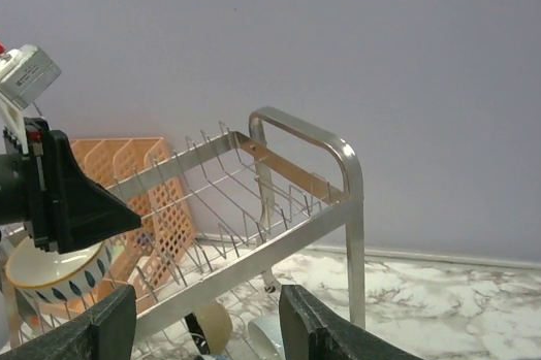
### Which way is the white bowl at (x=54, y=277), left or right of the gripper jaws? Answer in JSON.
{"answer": "left"}

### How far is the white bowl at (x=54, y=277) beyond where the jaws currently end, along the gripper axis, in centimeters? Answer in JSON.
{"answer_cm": 14.5}

